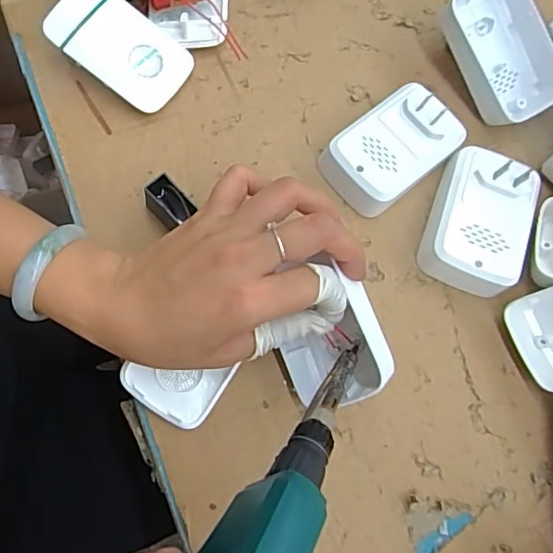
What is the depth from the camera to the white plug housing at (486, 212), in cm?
34.4
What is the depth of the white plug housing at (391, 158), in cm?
35.7
